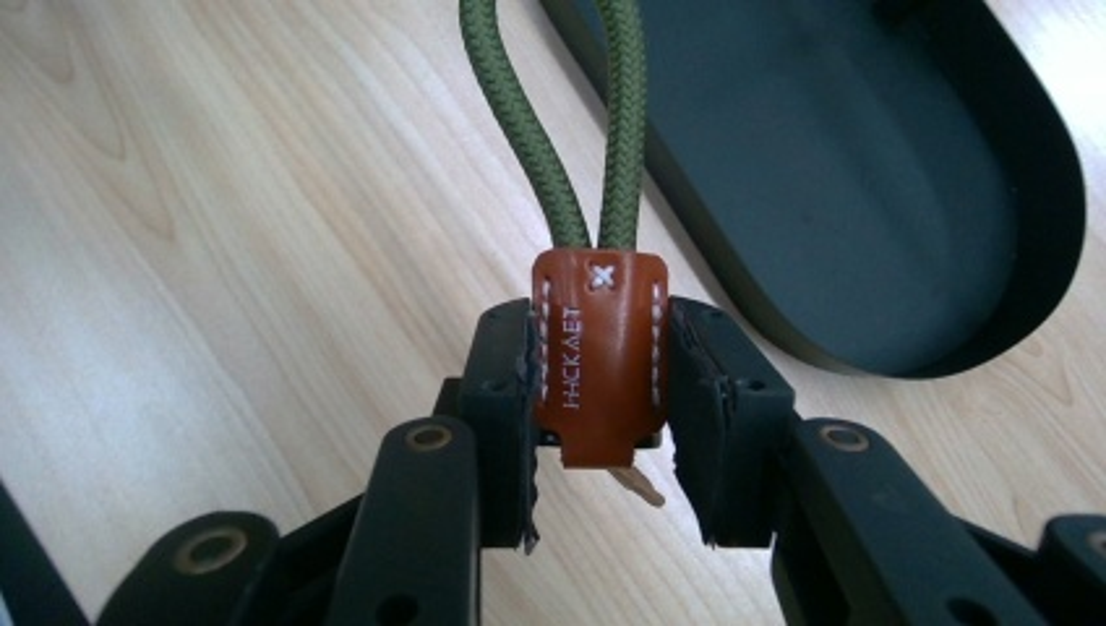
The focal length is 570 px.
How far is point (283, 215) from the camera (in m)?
0.23
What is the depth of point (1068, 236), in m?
0.24
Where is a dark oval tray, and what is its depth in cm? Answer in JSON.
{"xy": [864, 163], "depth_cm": 25.7}
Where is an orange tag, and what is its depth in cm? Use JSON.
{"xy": [601, 288], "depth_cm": 9.4}
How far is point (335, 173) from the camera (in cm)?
23.7
